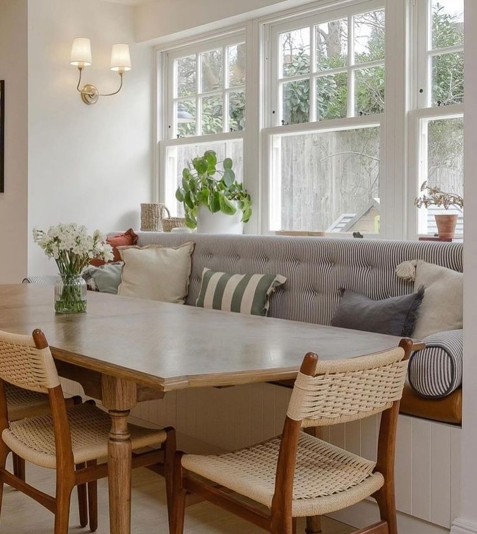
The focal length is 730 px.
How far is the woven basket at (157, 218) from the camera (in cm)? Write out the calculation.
Opposite edges: (140, 216), (170, 216)
Real size ≈ 21.9 cm
Size in pixels = 170 − 140 = 30 px
Distance from the camera = focal length × real size ÷ size in pixels = 730 × 21.9 ÷ 30 = 532.9 cm
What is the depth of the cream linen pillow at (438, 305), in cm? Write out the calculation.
Opposite edges: (421, 260), (420, 339)
Real size ≈ 30.5 cm
Size in pixels = √((421 − 420)² + (339 − 260)²) = 79 px
Distance from the camera = focal length × real size ÷ size in pixels = 730 × 30.5 ÷ 79 = 281.8 cm
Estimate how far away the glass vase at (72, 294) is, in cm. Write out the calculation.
Opposite edges: (69, 276), (69, 314)
Real size ≈ 14.1 cm
Size in pixels = 314 − 276 = 38 px
Distance from the camera = focal length × real size ÷ size in pixels = 730 × 14.1 ÷ 38 = 270.9 cm
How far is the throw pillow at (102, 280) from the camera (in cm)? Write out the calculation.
Opposite edges: (82, 276), (121, 276)
Real size ≈ 23.9 cm
Size in pixels = 121 − 82 = 39 px
Distance from the camera = focal length × real size ÷ size in pixels = 730 × 23.9 ÷ 39 = 447.4 cm
